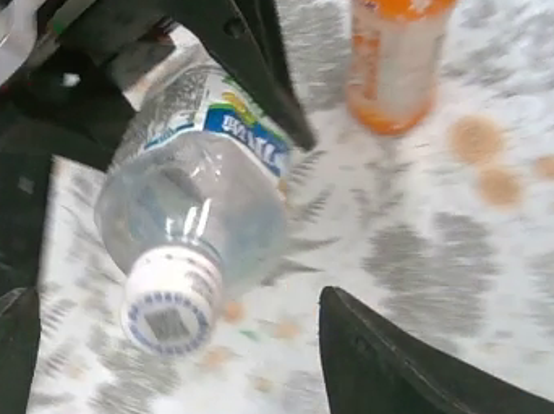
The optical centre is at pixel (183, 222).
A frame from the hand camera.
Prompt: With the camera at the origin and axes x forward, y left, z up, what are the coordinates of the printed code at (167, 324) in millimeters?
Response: (189, 5, -30)

